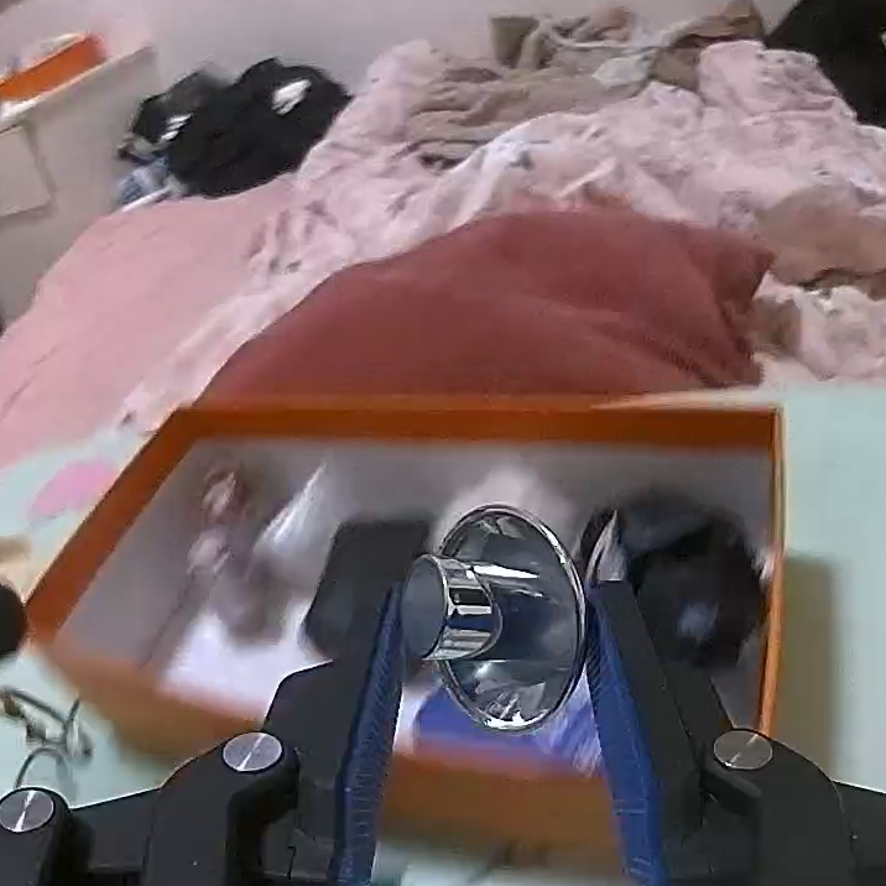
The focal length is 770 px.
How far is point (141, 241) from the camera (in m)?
1.188
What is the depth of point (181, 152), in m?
1.317
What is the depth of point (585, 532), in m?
0.247
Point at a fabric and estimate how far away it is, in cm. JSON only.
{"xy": [529, 303], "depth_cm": 41.1}
